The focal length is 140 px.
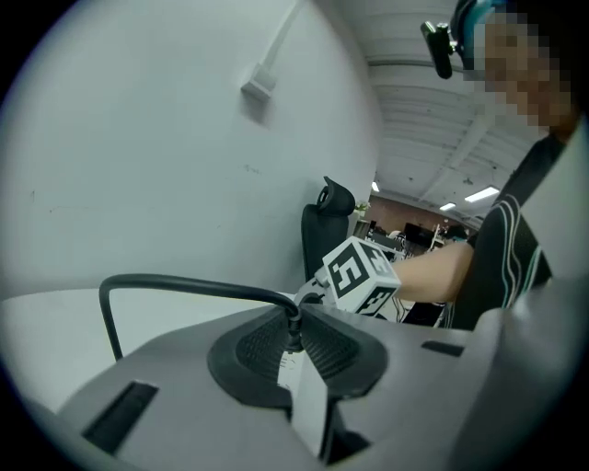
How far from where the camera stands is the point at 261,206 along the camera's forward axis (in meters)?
0.487

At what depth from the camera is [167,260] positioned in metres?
0.293

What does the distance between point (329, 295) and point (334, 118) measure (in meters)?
0.881

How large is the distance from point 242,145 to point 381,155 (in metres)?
3.311

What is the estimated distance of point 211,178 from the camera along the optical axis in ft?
1.062

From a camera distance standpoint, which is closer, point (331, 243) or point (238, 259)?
point (238, 259)

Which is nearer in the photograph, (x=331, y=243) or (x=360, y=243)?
(x=360, y=243)

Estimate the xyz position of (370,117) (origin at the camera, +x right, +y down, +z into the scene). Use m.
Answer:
(0.757, -1.193, 1.045)

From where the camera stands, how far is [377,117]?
1.236 meters

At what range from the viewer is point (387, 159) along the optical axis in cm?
253.1

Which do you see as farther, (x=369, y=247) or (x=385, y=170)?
(x=385, y=170)

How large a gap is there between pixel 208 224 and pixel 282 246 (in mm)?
361

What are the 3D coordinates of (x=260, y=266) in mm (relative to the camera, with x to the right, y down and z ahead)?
(-150, 136, 587)

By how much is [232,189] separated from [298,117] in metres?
0.396

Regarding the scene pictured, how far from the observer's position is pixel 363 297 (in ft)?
0.415

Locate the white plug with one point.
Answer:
[305,405]

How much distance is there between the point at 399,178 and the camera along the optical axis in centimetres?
311.2

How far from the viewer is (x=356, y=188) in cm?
124.4

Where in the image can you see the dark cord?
[183, 287]
